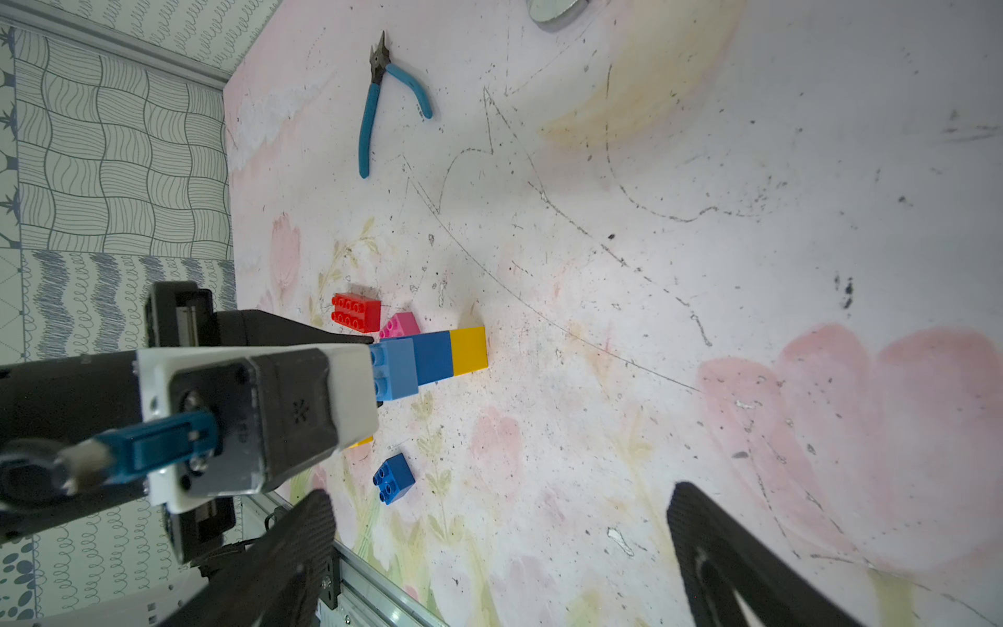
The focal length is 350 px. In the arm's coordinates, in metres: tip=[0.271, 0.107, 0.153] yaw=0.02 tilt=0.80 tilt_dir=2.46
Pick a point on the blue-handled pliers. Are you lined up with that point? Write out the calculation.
Blue-handled pliers: pixel (370, 110)
Where the gripper would land, going straight down: (648, 402)
Offset right in the image ~ -0.268 m
Offset up in the image ~ 0.243 m
Image right, in the arm's axes = (cos(yaw), sin(yaw)) = (cos(0.02), sin(0.02)) = (1.000, 0.020)
Image up, in the arm's axes = (-sin(yaw), cos(yaw)) = (-0.020, 1.000)
Move = offset right * image right + offset up * image up = -0.268 * (1.000, 0.020) + 0.243 * (-0.020, 1.000) = (-0.273, 0.238) m
Goal = tip + move = (0.271, 0.107) + (-0.273, 0.238) = (-0.002, 0.345) m
Distance to move = sqrt((-0.273)**2 + 0.238**2) = 0.362 m
Lined up (within 0.02 m)? 0.362 >= 0.02, so no
